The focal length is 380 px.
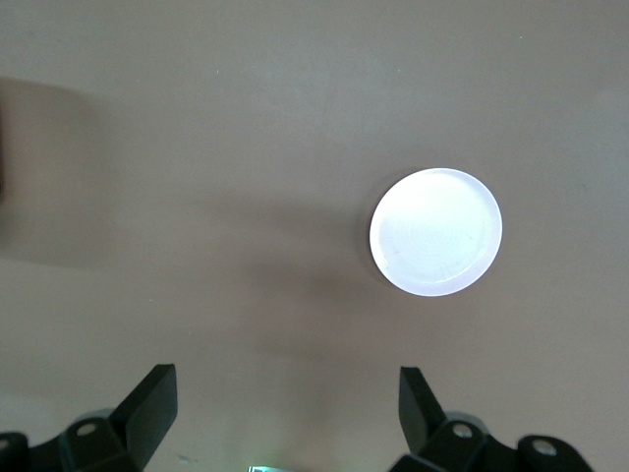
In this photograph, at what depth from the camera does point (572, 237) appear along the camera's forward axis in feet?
1.795

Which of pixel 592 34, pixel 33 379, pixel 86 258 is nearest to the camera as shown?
pixel 592 34

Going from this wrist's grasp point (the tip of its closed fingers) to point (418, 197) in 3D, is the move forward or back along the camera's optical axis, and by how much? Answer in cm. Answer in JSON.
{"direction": "forward", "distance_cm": 37.0}

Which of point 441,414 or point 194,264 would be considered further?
point 194,264

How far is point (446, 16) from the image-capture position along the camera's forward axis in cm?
48.1

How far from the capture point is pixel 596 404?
2.011 feet

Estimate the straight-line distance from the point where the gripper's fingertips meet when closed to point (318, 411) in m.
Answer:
0.514

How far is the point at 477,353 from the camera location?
594 mm

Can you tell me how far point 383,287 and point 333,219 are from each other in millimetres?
128

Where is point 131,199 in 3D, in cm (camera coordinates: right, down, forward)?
(-26.7, -5.5, 54.4)

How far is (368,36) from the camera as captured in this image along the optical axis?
488 mm

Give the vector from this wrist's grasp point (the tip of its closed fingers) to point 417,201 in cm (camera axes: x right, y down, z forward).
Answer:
(15.2, -11.1, 37.1)

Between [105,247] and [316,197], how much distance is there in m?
0.323

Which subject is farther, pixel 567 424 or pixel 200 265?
pixel 567 424

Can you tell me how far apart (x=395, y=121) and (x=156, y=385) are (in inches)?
18.29

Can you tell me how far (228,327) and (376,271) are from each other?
0.245 metres

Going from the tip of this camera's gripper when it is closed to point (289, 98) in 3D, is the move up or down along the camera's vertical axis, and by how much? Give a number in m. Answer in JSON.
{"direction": "up", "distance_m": 0.245}

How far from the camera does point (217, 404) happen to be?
625 mm

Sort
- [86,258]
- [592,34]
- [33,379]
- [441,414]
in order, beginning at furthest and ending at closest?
[33,379] → [86,258] → [592,34] → [441,414]

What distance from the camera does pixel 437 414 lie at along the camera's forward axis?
115mm

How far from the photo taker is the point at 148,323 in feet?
1.937

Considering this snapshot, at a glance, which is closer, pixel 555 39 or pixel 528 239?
pixel 555 39

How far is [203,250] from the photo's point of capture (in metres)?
0.561

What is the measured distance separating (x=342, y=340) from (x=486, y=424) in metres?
0.287

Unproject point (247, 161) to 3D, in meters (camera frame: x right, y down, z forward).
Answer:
(-0.097, -0.105, 0.529)

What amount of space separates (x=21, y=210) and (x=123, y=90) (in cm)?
23.7

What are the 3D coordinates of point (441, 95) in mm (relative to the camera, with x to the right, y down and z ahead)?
(166, -189, 504)
